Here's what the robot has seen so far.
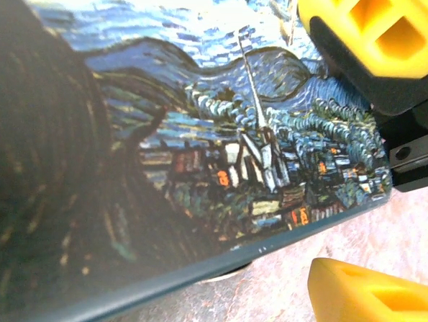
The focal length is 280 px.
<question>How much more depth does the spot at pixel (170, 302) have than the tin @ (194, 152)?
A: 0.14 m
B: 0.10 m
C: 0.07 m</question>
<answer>C</answer>
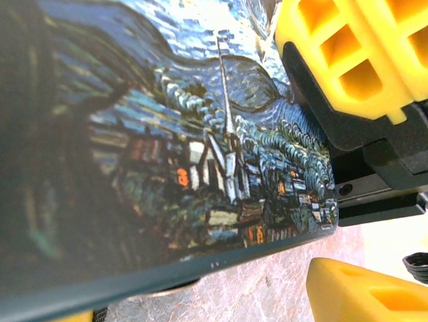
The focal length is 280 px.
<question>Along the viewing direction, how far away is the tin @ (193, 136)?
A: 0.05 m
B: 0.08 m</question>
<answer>A</answer>
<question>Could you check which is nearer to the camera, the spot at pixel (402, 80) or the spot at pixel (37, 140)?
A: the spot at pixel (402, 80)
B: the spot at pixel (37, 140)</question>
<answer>B</answer>
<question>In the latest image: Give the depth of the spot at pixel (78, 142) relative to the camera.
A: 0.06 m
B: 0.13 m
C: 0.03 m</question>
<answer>C</answer>
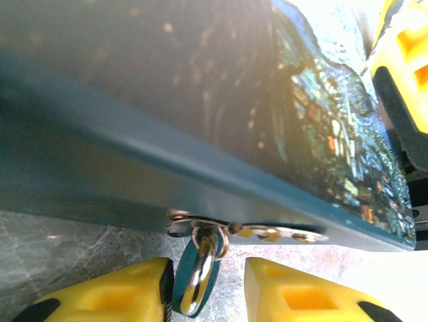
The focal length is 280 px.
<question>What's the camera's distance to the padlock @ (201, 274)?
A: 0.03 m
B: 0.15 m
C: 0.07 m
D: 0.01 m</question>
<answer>C</answer>
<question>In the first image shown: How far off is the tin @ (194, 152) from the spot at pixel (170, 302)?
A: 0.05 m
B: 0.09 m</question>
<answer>B</answer>
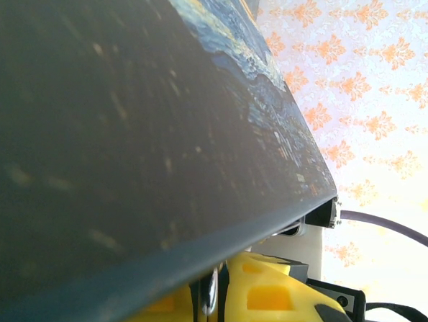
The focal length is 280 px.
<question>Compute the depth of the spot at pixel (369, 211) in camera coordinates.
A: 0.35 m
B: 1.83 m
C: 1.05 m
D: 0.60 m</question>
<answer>D</answer>
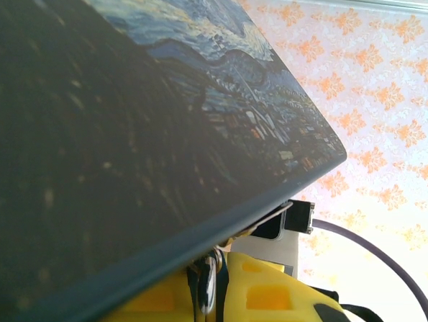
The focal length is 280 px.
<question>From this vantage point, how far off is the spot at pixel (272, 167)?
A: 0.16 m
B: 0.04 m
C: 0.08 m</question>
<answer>C</answer>
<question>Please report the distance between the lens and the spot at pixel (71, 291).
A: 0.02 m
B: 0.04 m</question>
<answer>B</answer>
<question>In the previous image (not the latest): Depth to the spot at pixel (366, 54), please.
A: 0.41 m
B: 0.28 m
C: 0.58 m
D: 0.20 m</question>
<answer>C</answer>
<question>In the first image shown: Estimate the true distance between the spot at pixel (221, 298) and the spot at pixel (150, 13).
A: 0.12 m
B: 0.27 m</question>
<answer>A</answer>
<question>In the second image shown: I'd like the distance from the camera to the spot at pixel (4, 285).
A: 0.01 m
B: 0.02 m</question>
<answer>B</answer>
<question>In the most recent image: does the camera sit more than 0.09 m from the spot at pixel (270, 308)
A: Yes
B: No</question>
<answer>B</answer>
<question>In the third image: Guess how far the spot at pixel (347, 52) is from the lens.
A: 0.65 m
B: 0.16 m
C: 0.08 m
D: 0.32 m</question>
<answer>C</answer>
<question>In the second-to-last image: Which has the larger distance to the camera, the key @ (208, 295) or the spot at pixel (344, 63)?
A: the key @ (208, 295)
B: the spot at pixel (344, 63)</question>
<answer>B</answer>
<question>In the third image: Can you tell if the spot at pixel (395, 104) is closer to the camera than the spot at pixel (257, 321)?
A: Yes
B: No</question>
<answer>B</answer>
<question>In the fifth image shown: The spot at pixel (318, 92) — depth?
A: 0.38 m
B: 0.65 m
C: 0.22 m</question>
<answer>B</answer>
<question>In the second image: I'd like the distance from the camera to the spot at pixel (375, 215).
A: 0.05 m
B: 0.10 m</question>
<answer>B</answer>
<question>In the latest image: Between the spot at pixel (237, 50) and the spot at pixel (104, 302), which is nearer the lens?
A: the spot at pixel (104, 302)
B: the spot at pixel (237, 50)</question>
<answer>A</answer>
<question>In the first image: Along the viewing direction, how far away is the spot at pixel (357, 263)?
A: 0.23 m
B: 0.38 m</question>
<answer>A</answer>
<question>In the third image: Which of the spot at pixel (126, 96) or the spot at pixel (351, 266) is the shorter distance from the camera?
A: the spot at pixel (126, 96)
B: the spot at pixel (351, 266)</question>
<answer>A</answer>
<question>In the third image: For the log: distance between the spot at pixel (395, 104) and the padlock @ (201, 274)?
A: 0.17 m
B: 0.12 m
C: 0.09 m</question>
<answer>C</answer>
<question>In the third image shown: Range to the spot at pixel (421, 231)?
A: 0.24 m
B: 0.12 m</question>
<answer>B</answer>
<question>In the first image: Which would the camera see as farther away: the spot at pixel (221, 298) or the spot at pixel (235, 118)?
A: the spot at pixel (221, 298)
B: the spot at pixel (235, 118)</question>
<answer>A</answer>
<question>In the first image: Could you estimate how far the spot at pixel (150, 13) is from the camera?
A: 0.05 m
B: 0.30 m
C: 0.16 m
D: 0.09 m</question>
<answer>A</answer>
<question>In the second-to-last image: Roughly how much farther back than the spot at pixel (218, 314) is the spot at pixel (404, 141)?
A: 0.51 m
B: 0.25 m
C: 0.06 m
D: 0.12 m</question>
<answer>A</answer>
